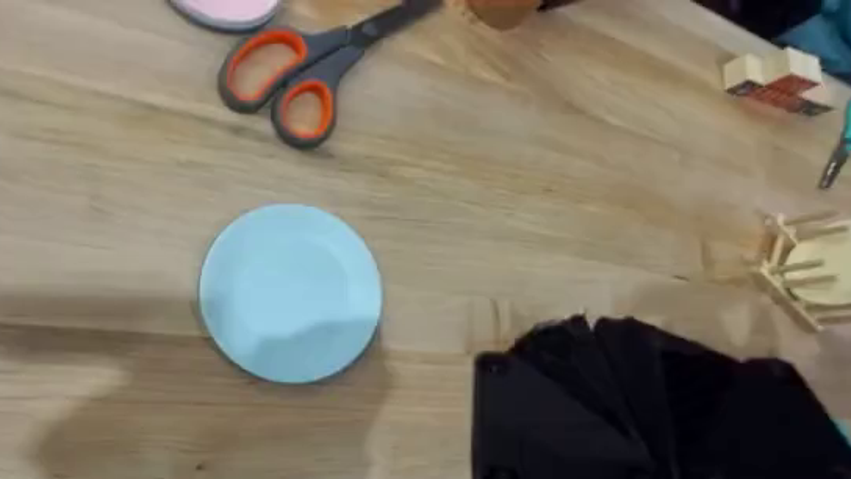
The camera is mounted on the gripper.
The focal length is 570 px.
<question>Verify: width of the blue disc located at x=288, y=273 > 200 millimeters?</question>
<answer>No</answer>
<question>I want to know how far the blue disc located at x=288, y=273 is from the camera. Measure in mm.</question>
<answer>Approximately 367 millimeters</answer>
